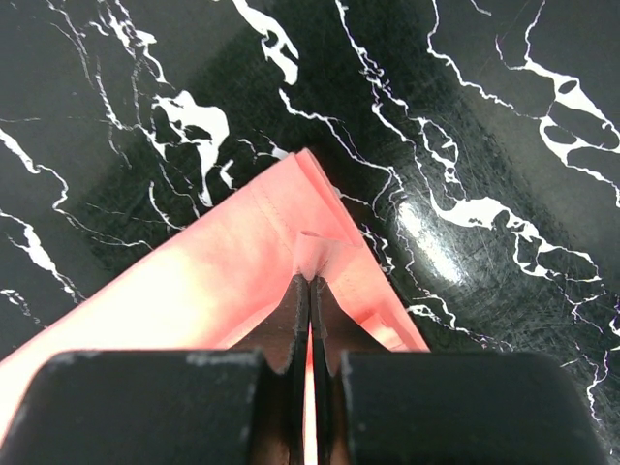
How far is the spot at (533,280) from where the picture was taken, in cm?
Approximately 18.3 cm.

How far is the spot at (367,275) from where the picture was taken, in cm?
Approximately 19.0 cm.

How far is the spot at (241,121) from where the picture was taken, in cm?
Approximately 18.2 cm.

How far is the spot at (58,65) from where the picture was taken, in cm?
Approximately 18.7 cm.

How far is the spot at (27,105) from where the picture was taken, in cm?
Approximately 19.5 cm.

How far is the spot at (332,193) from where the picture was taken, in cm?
Approximately 18.2 cm.

